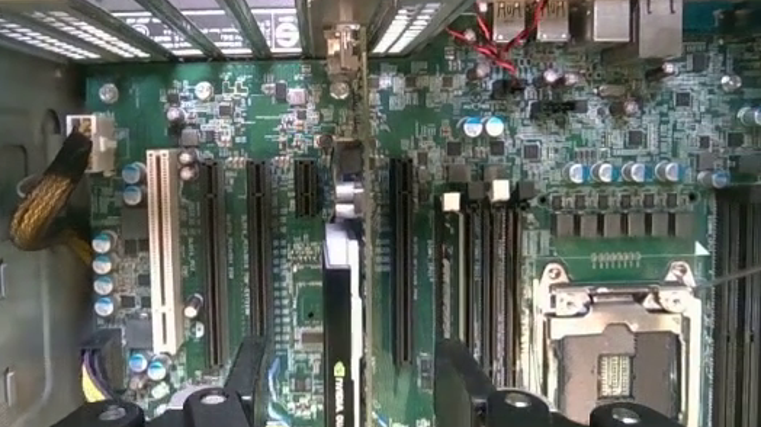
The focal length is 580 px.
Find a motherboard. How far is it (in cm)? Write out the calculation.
Pixel: (540, 228)
Edge pixels: (95, 301), (728, 241)
Size in the image = sqrt((728 - 95)**2 + (301 - 241)**2) = 636 px
True size ~ 27.6 cm
Depth = focal length * true size / size in the image = 580 * 27.6 / 636 = 25.2 cm
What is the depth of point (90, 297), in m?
0.25
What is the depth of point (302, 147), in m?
0.25
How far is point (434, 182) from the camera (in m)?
0.25
